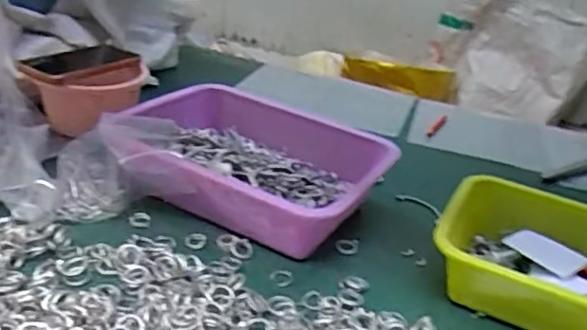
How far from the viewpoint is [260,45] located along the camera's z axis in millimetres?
2066

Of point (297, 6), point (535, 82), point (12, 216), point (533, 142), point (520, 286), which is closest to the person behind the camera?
point (520, 286)

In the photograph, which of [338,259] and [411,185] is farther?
[411,185]

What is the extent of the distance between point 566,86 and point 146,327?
133.4 cm

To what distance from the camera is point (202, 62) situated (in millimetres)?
1127

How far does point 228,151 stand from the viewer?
69.4 centimetres

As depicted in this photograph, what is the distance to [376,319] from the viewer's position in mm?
526

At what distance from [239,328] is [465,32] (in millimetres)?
1280

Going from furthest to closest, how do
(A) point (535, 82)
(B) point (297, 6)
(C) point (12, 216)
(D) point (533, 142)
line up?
(B) point (297, 6)
(A) point (535, 82)
(D) point (533, 142)
(C) point (12, 216)

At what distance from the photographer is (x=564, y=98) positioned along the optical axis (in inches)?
59.13

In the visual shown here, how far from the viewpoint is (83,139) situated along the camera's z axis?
0.669m

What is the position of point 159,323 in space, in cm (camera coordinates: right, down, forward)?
(-10.9, 12.9, 47.8)

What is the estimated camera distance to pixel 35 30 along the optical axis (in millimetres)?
832

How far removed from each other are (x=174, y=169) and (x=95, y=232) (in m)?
0.114

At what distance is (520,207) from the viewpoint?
656 millimetres

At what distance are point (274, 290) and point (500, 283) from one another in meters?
0.208

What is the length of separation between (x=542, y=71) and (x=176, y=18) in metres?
0.963

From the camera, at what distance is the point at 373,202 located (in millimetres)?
720

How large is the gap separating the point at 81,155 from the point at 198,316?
11.30 inches

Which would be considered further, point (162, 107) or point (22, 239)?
point (162, 107)

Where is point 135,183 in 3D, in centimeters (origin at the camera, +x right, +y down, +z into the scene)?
(-17.1, 2.0, 63.7)

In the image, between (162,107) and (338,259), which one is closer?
(338,259)

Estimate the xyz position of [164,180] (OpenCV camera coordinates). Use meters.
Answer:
(-0.136, 0.017, 0.620)
